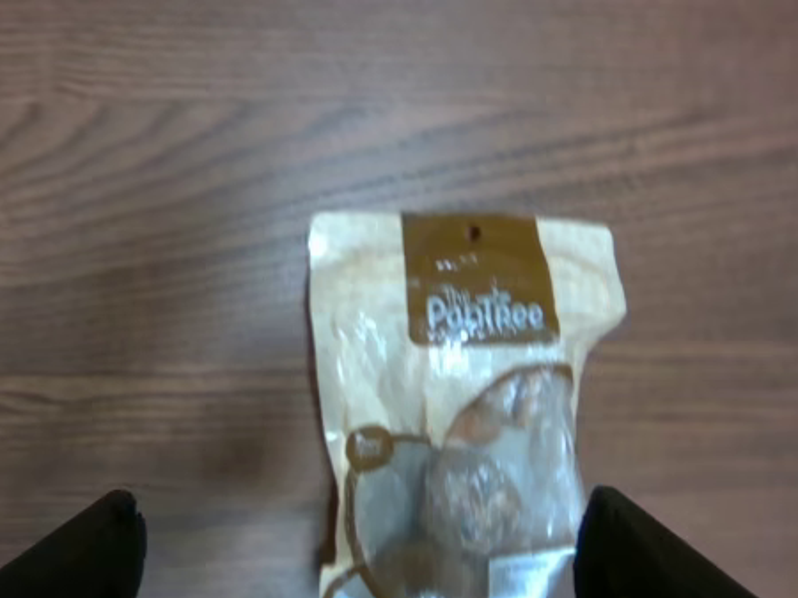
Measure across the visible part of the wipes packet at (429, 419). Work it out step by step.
Real size ≈ 11.6 cm
Endpoints: (323, 422), (573, 417)
Size in pixels = √((573 - 323)² + (422 - 417)²) = 250 px
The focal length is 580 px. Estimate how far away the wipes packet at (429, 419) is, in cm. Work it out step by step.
Depth = focal length × real size / size in pixels = 580 × 11.6 / 250 = 26.9 cm
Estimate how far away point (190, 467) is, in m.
0.276
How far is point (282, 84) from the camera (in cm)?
26.6
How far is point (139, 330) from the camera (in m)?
0.267
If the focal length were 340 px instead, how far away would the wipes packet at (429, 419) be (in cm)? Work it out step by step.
Depth = focal length × real size / size in pixels = 340 × 11.6 / 250 = 15.8 cm
